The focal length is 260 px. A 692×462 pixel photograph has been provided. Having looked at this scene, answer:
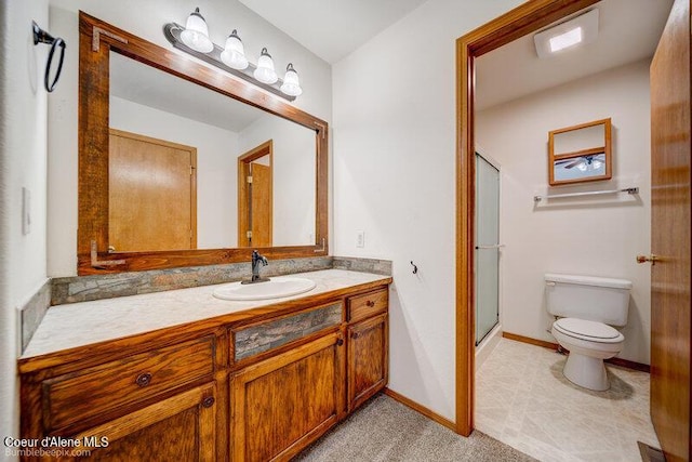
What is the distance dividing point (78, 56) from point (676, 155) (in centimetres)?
246

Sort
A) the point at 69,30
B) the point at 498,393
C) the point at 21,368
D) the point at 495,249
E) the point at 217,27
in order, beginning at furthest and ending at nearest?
1. the point at 495,249
2. the point at 498,393
3. the point at 217,27
4. the point at 69,30
5. the point at 21,368

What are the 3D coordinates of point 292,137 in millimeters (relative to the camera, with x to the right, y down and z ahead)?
(-388, -673, 1847)

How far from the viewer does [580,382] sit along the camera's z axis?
5.87ft

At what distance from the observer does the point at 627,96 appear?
2049 mm

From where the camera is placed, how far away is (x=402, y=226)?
1644 mm

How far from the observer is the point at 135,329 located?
0.75 meters

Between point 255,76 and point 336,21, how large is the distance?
659mm

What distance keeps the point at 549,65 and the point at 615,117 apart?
0.70 meters

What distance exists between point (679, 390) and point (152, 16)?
2.78 meters

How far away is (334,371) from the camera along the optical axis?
134 cm

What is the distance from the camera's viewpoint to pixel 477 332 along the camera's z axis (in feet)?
7.06

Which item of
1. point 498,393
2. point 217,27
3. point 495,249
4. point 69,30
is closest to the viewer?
point 69,30

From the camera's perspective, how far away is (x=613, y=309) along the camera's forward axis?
1972 millimetres

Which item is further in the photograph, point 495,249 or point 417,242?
point 495,249

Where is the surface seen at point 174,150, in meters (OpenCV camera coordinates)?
(-0.89, -0.41, 1.32)

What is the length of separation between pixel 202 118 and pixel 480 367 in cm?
266

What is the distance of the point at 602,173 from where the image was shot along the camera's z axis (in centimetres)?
213

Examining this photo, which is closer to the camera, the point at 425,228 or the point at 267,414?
the point at 267,414

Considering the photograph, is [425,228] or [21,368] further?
[425,228]

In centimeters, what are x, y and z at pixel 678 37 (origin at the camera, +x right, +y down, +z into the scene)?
(135, -79, 104)

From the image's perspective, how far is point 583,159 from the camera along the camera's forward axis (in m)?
2.22

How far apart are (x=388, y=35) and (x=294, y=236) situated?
152 centimetres
